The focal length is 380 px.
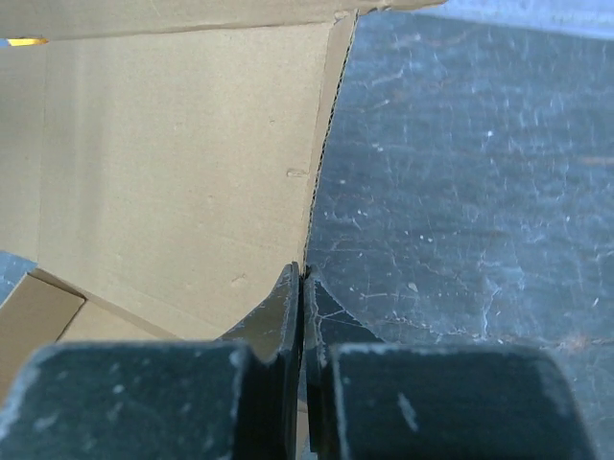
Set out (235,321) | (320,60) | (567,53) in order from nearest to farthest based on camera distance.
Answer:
(320,60), (235,321), (567,53)

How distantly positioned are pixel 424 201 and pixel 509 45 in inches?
8.80

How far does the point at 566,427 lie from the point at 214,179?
7.67 inches

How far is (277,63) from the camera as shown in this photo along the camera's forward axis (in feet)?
0.591

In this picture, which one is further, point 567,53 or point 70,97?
point 567,53

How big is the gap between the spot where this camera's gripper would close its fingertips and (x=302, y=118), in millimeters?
76

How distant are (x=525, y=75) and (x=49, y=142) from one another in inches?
17.53

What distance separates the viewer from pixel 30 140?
0.932 ft

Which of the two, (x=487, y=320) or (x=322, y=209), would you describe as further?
(x=322, y=209)

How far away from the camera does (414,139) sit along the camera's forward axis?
1.235 ft

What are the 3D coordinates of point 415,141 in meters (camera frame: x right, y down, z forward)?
(0.109, -0.090, 0.375)

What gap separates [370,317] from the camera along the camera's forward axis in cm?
30.5

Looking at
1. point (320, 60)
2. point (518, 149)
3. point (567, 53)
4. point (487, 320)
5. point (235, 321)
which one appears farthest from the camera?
point (567, 53)

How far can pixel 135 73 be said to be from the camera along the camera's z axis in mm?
225

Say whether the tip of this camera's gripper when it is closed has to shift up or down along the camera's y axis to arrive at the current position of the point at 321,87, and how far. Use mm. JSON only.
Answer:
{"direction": "up", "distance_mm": 83}

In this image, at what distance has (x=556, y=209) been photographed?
318 mm

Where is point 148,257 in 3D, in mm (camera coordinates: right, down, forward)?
(-101, 17, 238)

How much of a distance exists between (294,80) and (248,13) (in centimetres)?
4.2

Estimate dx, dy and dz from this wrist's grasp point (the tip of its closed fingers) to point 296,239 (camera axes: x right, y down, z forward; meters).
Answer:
(-0.003, -0.013, 0.037)

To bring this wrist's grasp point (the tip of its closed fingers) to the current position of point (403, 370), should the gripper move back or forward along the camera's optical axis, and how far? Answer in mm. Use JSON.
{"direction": "back", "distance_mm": 117}

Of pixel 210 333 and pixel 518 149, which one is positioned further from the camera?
pixel 518 149

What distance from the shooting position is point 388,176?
362 millimetres

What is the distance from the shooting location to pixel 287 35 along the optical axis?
0.176 m

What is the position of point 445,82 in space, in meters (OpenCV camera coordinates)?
(0.150, -0.160, 0.402)

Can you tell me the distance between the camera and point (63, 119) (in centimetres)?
26.3

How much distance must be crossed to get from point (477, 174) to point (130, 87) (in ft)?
0.964

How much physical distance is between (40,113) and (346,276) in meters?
0.269
